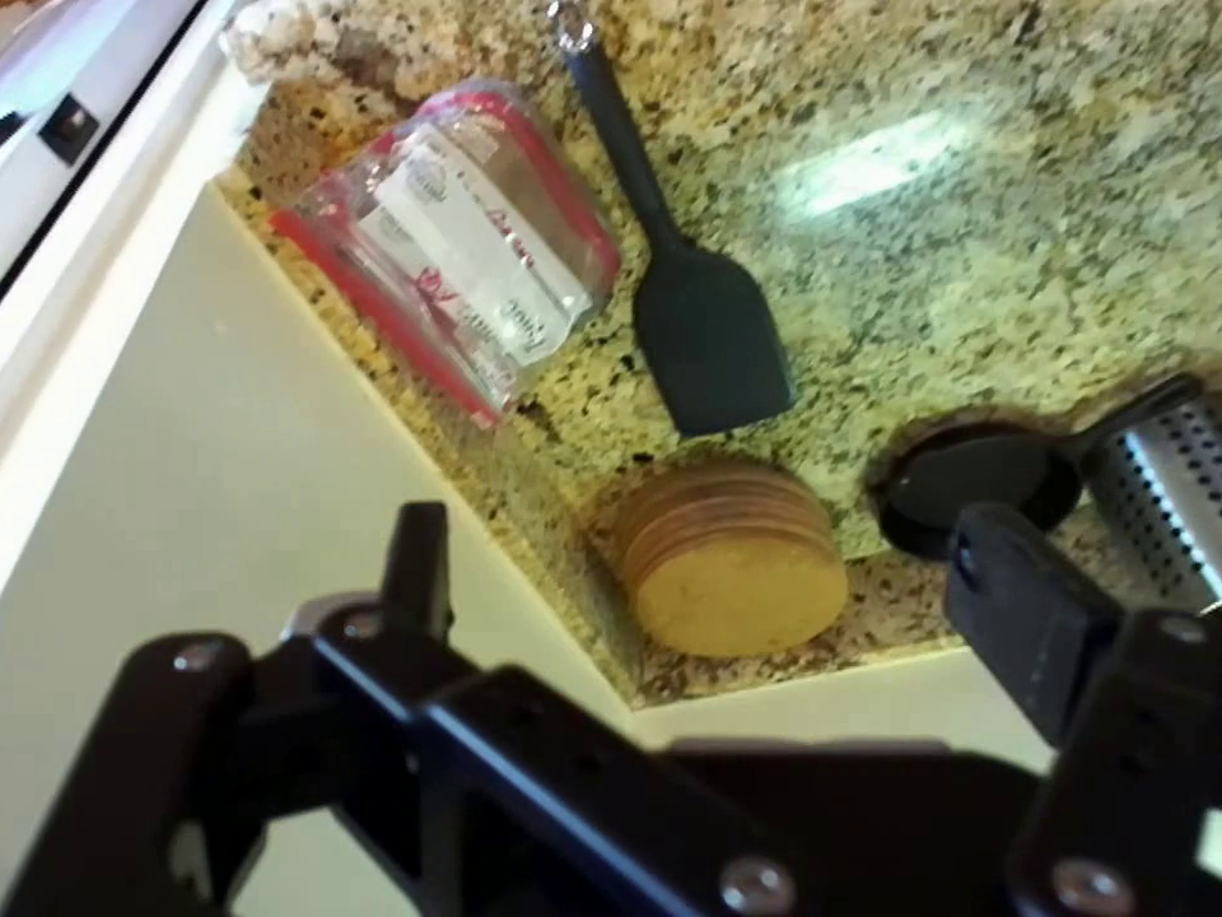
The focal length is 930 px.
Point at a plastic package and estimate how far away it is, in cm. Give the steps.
Location: (452, 227)
Edges: (376, 140), (570, 334)
Apparent size = sqrt((570 - 376)^2 + (334 - 140)^2) = 274 px
Physical size ≈ 16.3 cm
Depth = focal length * physical size / apparent size = 930 * 16.3 / 274 = 55.3 cm
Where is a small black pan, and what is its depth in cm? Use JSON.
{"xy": [989, 462], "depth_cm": 74.5}
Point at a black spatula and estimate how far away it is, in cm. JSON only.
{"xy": [707, 333], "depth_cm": 65.8}
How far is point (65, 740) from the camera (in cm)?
31.9
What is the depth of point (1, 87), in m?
0.682
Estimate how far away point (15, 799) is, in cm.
29.6
